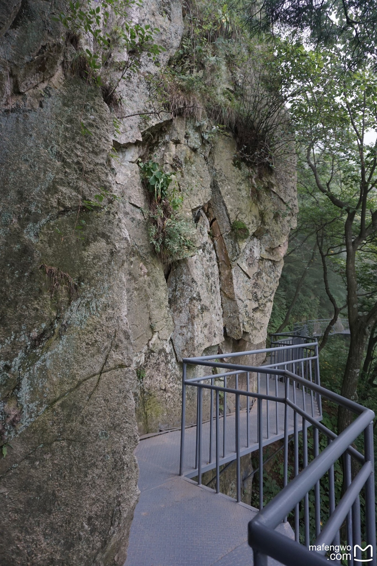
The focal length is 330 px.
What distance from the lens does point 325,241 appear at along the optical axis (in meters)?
15.3

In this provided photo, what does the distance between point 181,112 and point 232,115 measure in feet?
5.10

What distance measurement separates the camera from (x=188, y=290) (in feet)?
19.4

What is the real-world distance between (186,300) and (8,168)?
4.09 metres

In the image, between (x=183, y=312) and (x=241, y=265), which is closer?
(x=183, y=312)

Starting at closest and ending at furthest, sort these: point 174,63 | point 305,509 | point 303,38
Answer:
point 305,509
point 303,38
point 174,63

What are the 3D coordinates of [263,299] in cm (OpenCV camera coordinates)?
(173, 39, 770)

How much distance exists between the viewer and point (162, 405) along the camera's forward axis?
519cm

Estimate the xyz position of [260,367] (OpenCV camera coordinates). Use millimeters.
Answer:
(651, 764, 3014)

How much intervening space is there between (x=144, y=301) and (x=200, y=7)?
5942 mm

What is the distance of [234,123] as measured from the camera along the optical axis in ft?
23.6

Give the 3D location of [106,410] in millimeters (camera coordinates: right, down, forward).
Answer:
(-518, 805, 2096)

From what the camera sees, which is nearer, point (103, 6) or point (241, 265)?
point (103, 6)

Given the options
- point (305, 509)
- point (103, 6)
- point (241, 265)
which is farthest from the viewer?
point (241, 265)

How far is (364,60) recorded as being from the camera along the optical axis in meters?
4.85

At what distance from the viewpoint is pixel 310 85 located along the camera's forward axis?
7512 mm

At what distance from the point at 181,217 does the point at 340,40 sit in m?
3.39

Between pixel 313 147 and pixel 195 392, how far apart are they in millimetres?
7143

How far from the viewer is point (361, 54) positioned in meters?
4.48

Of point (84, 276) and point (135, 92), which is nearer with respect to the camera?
point (84, 276)

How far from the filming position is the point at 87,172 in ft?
7.73

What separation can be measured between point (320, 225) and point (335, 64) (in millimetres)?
6365

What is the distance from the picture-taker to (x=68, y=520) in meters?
1.83
